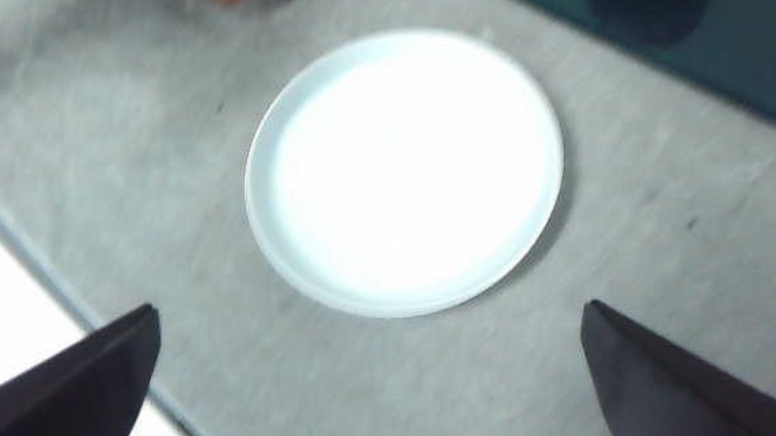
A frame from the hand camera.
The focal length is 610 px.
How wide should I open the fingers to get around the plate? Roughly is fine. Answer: About 0.19 m
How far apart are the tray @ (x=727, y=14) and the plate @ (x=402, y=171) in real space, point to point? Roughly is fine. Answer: About 0.22 m
